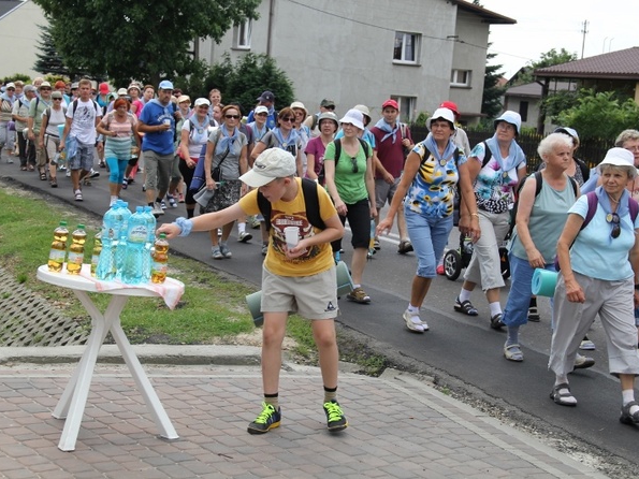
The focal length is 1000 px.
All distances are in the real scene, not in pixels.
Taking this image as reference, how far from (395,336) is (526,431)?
238 cm

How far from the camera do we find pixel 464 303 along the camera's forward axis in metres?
10.1

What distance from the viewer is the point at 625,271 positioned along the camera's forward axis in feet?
22.6

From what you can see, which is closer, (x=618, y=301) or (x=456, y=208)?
(x=618, y=301)

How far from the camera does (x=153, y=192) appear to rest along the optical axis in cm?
1530

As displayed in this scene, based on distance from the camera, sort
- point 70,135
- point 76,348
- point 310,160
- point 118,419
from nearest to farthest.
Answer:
point 118,419 → point 76,348 → point 310,160 → point 70,135

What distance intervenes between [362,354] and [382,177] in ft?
17.2

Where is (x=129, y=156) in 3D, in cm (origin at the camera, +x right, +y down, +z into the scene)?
(-305, -133, 1597)

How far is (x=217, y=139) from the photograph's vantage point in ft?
41.9

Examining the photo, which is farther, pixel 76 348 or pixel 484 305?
pixel 484 305

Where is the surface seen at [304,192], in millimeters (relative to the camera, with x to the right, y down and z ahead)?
(-91, -284, 6055)

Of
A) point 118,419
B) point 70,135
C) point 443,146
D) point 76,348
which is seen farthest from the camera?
point 70,135

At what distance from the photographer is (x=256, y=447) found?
5708mm

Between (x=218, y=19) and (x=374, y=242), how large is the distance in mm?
28487

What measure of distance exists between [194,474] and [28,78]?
57.7 meters

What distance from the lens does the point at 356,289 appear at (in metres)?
10.2

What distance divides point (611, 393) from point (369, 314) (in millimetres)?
2806

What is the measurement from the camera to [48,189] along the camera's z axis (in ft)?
60.2

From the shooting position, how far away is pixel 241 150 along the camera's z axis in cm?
1278

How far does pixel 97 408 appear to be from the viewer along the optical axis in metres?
6.14

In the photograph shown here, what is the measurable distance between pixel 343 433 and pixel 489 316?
421 cm

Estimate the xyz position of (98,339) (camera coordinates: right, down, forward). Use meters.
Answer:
(-1.26, 0.57, 5.68)

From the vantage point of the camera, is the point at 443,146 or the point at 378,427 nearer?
the point at 378,427
